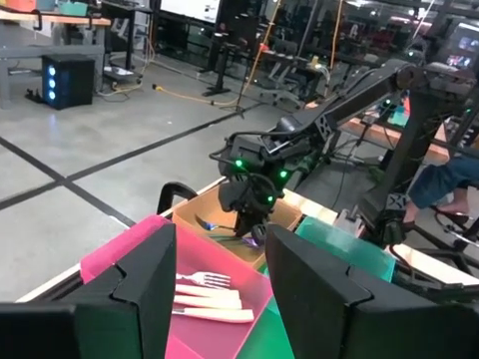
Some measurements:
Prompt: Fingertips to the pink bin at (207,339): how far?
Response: The pink bin at (207,339) is located 42 cm from the end effector's fingertips.

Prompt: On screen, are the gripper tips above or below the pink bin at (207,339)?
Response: In the image, the gripper tips are above the pink bin at (207,339).

